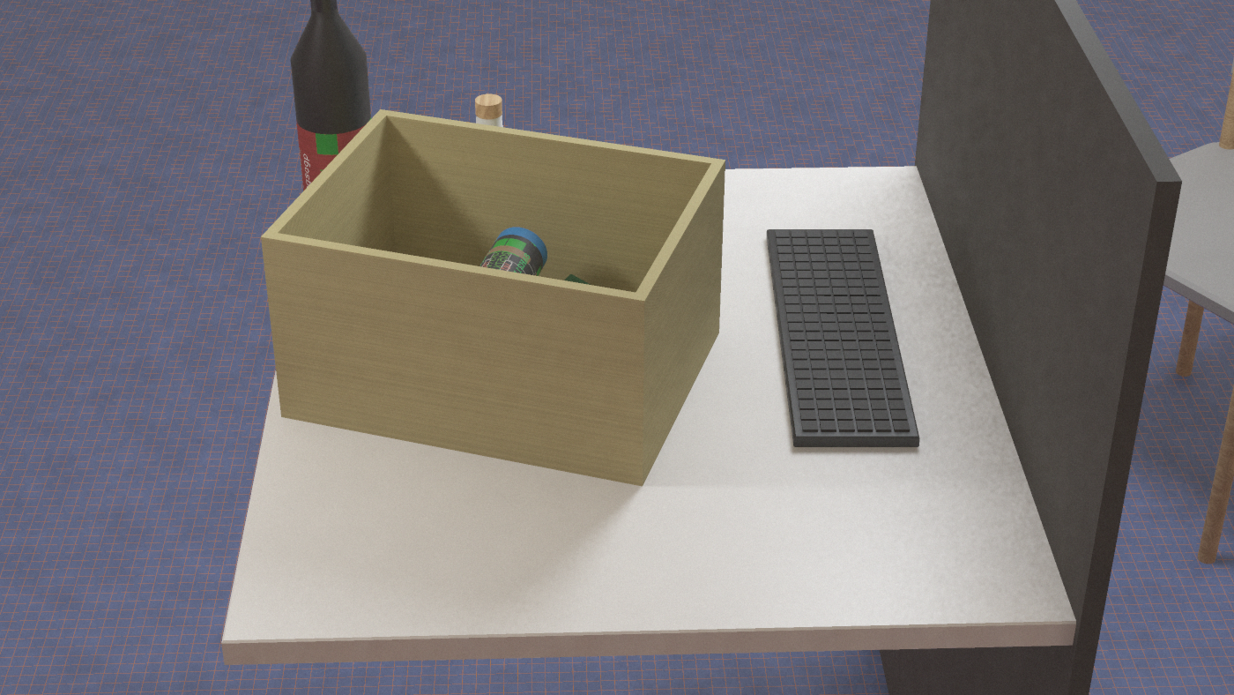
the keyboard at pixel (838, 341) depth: 7.1 feet
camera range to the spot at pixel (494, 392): 6.4 feet
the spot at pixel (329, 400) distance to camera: 6.7 feet
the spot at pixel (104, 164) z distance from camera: 13.8 feet
